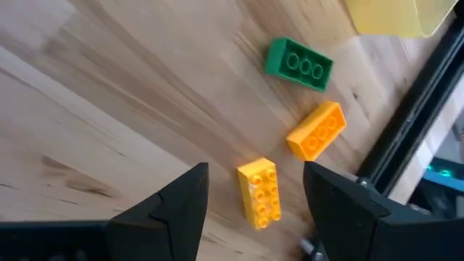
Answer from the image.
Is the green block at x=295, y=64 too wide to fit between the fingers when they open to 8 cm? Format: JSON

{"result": false}

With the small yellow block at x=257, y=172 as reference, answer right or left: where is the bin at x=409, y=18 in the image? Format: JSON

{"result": "right"}

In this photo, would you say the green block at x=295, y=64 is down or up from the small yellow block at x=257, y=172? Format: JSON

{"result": "up"}

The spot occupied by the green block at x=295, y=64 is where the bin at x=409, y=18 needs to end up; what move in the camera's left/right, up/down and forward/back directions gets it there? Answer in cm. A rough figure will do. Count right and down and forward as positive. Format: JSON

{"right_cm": -11, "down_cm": 4, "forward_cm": 0}

